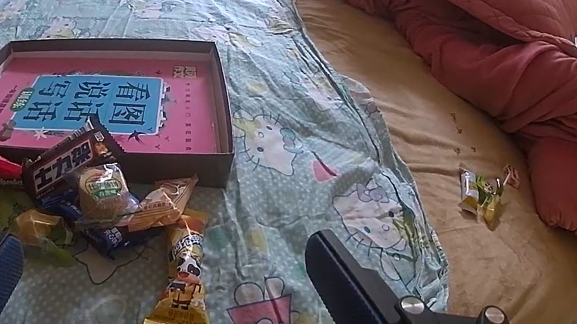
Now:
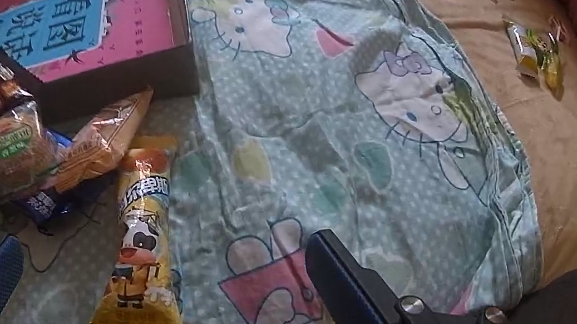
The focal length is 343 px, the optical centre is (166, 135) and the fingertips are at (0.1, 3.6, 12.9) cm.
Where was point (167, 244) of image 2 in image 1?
[203, 276]
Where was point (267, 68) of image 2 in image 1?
[275, 181]
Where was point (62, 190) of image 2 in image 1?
[133, 230]
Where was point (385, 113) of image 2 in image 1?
[349, 225]
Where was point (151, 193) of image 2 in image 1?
[196, 243]
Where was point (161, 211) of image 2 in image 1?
[201, 256]
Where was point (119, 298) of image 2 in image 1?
[173, 301]
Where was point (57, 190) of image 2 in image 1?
[129, 229]
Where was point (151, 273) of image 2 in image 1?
[196, 289]
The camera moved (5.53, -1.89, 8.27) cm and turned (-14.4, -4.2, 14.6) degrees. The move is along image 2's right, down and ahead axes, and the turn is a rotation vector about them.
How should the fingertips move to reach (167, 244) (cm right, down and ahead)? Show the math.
Same point in image 1: (203, 276)
Lens distortion: too large to triangulate
Estimated depth ≈ 14.0 cm
Right of the camera ≈ 0.0 cm
Down from the camera ≈ 4.6 cm
Offset = (right, down, depth) - fingertips = (0.0, 4.6, 14.0) - (0.1, 3.6, 12.9) = (-0.1, 1.0, 1.1) cm
Between the fingers? maybe
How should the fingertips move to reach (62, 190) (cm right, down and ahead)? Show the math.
Same point in image 1: (133, 230)
Lens distortion: small
Corrected for the turn = (133, 230) rotated by (14.4, 4.2, -14.6) degrees = (172, 144)
Shift in x = 172 - 62 = 110 px
Pixels from centre = 172 - 166 = 6 px
Depth = (focal length * move right - pixels from centre * move ahead) / shift = (343 * 5.53 - 6 * 8.27) / 110 = (1896.79 - 49.62) / 110 = 1847.17 / 110 = 16.8 cm
Right of the camera ≈ -5.3 cm
Down from the camera ≈ 2.8 cm
Offset = (right, down, depth) - fingertips = (-5.3, 2.8, 16.8) - (0.1, 3.6, 12.9) = (-5.4, -0.8, 3.9) cm
Between the fingers? no
